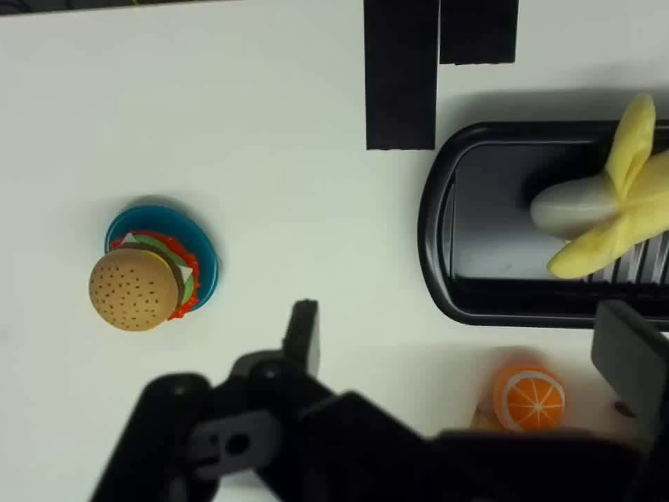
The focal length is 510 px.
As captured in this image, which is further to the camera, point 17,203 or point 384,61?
point 17,203

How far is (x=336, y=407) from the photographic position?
0.312ft

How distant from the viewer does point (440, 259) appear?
0.384 meters

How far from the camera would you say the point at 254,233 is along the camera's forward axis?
42.0 cm

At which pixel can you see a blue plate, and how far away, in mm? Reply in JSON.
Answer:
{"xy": [203, 245], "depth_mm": 421}

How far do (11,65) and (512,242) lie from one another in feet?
1.328

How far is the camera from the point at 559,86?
34.4cm

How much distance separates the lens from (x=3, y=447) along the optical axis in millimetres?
565

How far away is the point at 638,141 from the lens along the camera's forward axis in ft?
0.983

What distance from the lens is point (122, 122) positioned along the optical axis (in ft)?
1.320

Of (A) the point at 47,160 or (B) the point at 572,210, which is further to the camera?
(A) the point at 47,160

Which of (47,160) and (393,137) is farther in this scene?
(47,160)

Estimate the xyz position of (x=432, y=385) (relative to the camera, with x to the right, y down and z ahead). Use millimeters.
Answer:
(87, 120, 450)

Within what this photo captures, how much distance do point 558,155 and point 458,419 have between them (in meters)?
0.249

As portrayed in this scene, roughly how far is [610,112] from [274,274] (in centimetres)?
28.0

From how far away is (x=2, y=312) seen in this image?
0.493 m

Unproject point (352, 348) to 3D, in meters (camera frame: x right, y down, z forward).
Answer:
(0.016, 0.086, 0.448)

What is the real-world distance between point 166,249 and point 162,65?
0.137 metres
